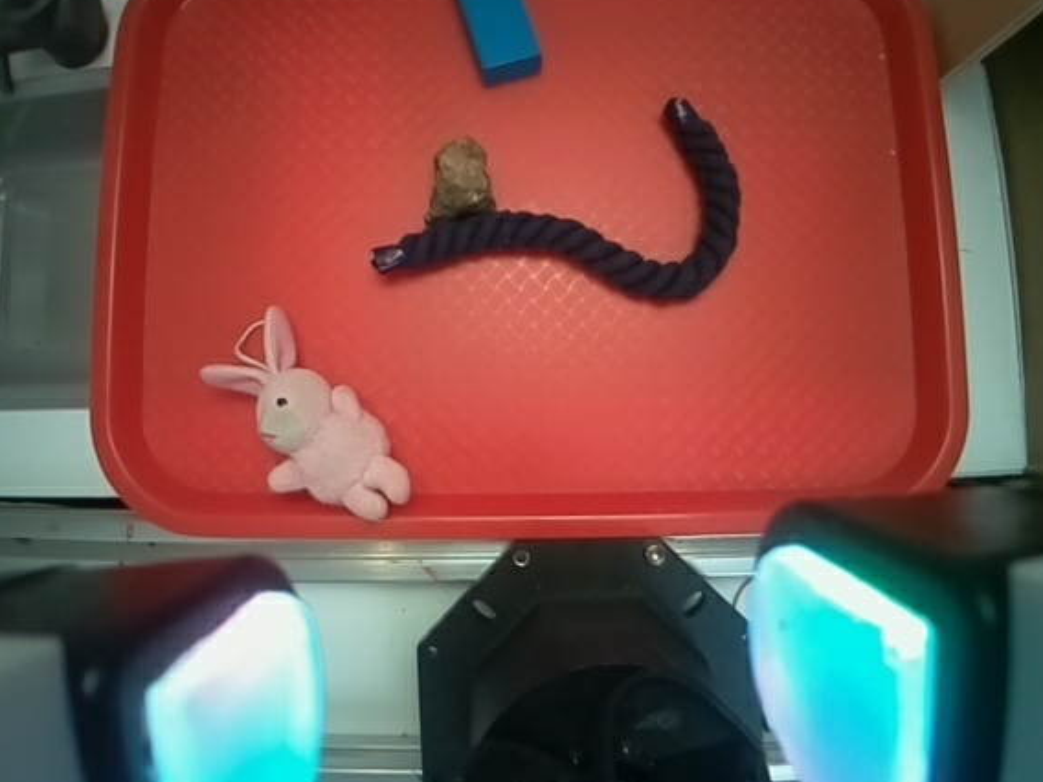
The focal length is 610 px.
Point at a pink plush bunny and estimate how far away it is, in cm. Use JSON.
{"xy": [313, 430], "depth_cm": 25.8}
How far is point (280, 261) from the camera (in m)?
0.28
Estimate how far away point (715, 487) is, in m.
0.28
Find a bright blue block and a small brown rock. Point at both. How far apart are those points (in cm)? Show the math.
Bright blue block: pixel (496, 15), depth ~ 28.3 cm
Small brown rock: pixel (461, 177), depth ~ 26.9 cm
Offset across the image ~ 8.5 cm
Depth offset = 28.3 - 26.9 = 1.4 cm
Straight-line distance = sqrt(offset across the image**2 + depth offset**2) = sqrt(8.5**2 + 1.4**2) = 8.6 cm
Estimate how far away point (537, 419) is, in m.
0.28
